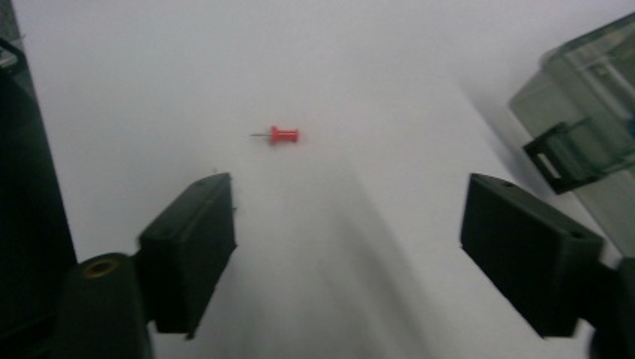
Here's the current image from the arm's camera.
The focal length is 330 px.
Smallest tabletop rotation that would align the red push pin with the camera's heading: 83°
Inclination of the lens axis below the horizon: 72°
